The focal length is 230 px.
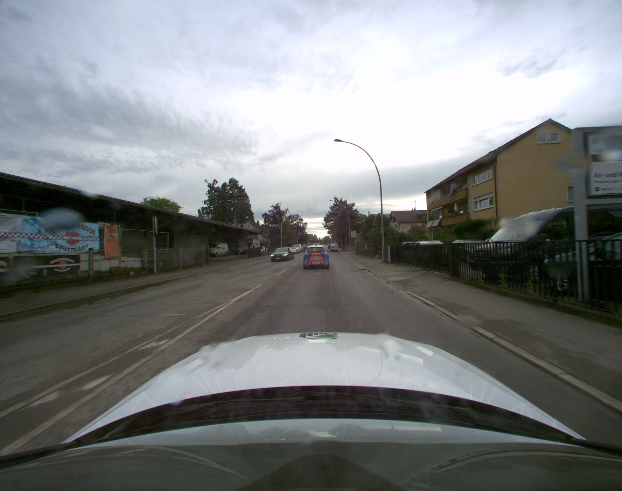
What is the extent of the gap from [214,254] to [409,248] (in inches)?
1010

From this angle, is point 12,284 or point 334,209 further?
point 334,209

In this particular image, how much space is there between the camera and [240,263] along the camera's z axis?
22389 mm

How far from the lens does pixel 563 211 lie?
732cm

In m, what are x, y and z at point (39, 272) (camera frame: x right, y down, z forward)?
(-9.78, 1.01, 8.26)

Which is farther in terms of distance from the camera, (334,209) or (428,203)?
(334,209)

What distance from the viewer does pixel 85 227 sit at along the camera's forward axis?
1085 centimetres

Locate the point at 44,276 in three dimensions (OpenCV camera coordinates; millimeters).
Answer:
(-9714, 1136, 8335)

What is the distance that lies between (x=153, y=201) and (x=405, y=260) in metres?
59.4

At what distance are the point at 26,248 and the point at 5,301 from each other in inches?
108

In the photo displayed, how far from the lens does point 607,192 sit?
15.9 feet

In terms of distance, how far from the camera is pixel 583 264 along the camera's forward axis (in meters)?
4.87

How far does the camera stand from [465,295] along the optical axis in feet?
20.4

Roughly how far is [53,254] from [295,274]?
10.2 meters

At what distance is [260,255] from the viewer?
35687 mm

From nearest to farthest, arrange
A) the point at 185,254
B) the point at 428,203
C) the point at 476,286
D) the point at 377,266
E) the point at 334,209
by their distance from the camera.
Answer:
the point at 476,286
the point at 377,266
the point at 185,254
the point at 428,203
the point at 334,209

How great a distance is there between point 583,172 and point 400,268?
8919 millimetres

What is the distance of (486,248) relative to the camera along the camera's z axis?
6829mm

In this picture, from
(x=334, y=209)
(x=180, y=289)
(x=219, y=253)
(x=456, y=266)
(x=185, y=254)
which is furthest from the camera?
(x=334, y=209)

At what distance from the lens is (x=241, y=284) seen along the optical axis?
9275mm

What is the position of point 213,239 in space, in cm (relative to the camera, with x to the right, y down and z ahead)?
(-1511, -62, 3450)

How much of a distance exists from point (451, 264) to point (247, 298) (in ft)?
23.9
